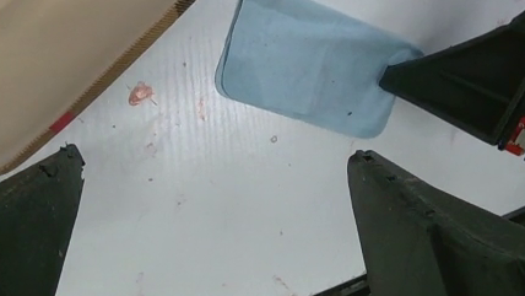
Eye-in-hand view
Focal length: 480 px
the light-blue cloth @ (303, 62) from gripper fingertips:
149 millimetres
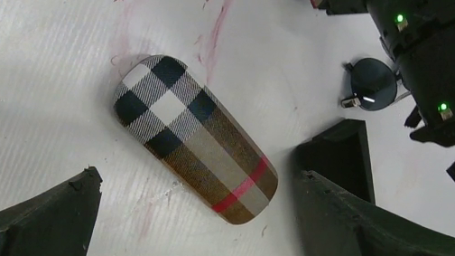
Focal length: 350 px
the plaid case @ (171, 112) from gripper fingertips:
92 millimetres
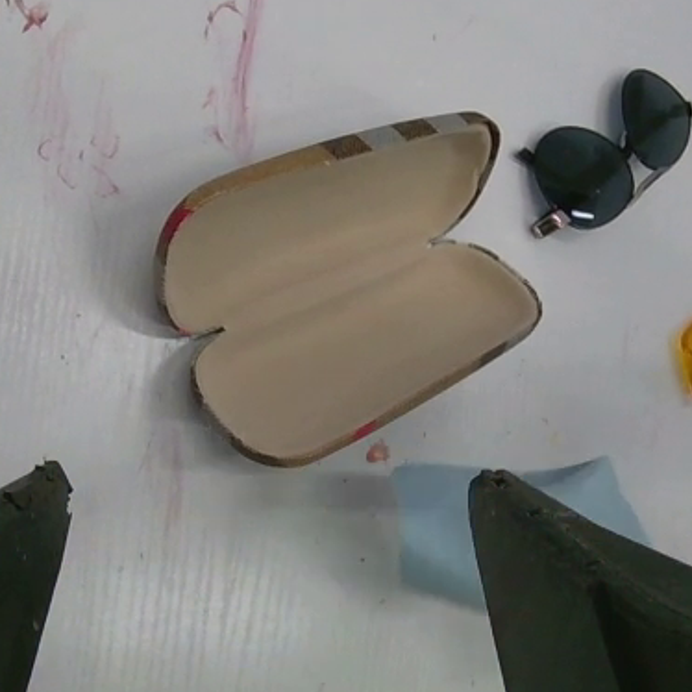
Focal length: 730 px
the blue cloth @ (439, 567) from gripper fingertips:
208 millimetres
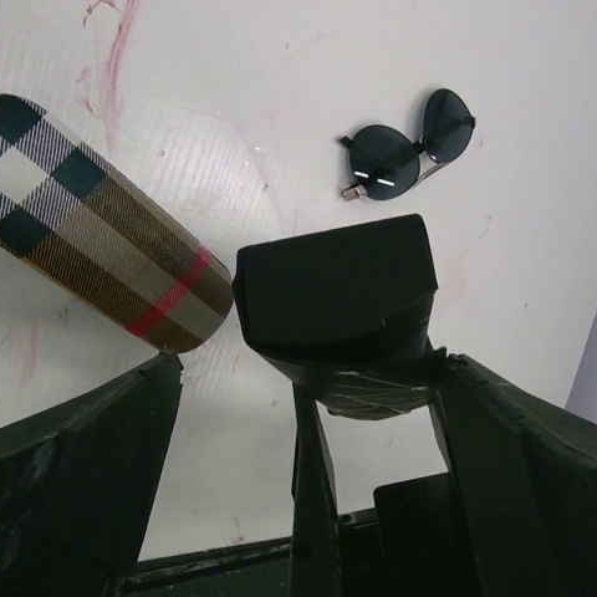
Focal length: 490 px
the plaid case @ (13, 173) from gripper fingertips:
158 millimetres
